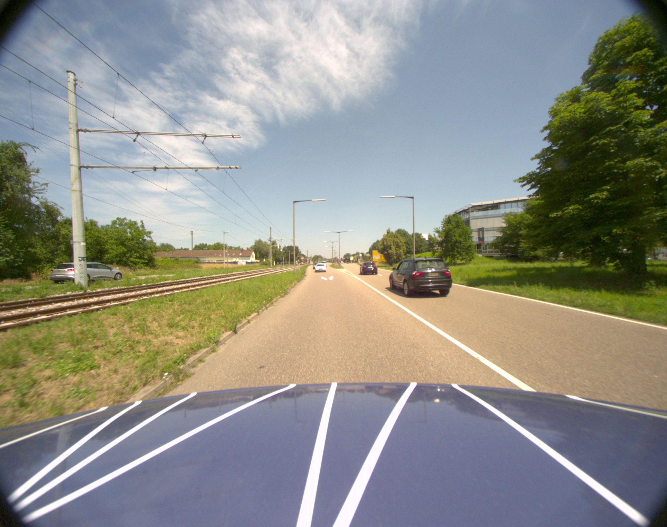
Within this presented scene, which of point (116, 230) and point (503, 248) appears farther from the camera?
point (503, 248)

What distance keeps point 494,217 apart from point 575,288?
5893cm

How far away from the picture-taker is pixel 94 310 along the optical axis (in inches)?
281

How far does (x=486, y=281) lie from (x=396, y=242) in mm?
45757

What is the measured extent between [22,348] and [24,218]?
20.4 meters

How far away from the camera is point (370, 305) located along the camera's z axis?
905 centimetres

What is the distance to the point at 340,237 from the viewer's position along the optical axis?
5672cm

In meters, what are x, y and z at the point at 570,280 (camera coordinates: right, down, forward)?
(12.19, 0.72, 12.14)

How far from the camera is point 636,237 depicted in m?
8.33

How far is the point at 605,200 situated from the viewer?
906 cm

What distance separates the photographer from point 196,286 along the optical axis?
1286 cm

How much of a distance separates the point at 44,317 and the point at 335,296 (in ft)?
30.4

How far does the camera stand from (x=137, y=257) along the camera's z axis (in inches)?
1447

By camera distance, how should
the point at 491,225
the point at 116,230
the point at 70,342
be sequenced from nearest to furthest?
the point at 70,342 → the point at 116,230 → the point at 491,225

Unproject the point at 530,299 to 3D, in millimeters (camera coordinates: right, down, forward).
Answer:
(7412, 1249, 8870)

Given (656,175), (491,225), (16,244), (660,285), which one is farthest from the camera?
(491,225)

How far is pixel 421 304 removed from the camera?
838 cm

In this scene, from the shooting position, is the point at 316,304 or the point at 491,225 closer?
the point at 316,304

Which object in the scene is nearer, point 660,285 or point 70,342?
point 70,342

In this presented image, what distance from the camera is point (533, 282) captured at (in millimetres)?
13170

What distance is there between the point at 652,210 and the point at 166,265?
53.4 meters

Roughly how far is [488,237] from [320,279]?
56034mm

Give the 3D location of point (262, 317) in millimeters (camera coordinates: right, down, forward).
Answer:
(-2357, 1692, 7644)
